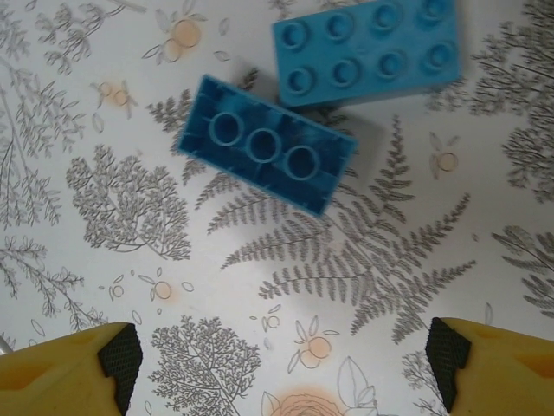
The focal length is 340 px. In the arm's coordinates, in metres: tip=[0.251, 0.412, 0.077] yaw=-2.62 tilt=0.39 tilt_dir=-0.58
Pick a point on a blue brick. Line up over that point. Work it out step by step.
Blue brick: pixel (248, 138)
Going straight down, the gripper lands at: (307, 273)
Offset right in the picture ≈ -0.018 m
Offset up in the picture ≈ 0.059 m
Picture right, in the arm's axes = (cos(yaw), sin(yaw)) = (cos(-2.62), sin(-2.62)) = (-0.867, -0.498)
Picture up, in the arm's axes = (-sin(yaw), cos(yaw)) = (0.498, -0.867)
Move = offset right × picture right + offset up × picture up = -0.018 × (-0.867, -0.498) + 0.059 × (0.498, -0.867) = (0.045, -0.042) m
New position = tip + move = (0.251, 0.412) + (0.045, -0.042) = (0.296, 0.370) m
Length of the move = √(0.045² + (-0.042)²) = 0.062 m
Lined up before the move (within 0.02 m)? 0.062 ≥ 0.02, so no
